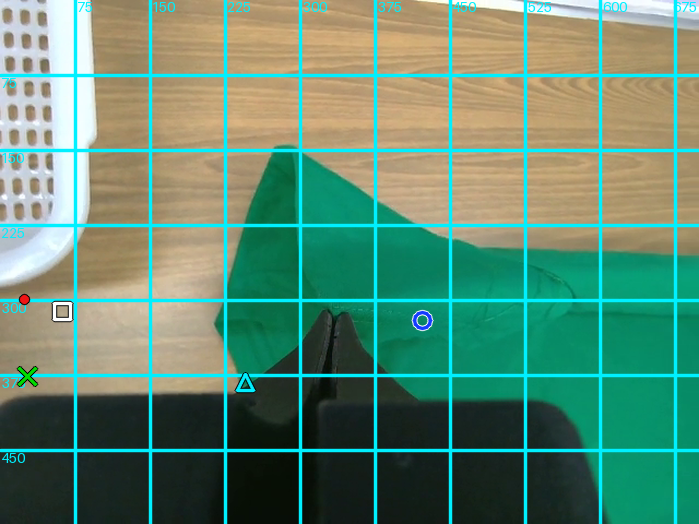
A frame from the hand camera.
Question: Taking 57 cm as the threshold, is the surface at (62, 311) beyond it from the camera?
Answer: Nope

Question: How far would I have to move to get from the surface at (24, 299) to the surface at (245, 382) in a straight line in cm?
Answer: 14.9 cm

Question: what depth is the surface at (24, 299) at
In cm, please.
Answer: 26.8 cm

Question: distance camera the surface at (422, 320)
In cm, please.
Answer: 30.6 cm

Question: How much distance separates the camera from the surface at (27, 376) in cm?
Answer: 26.6 cm

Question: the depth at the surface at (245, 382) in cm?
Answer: 29.4 cm

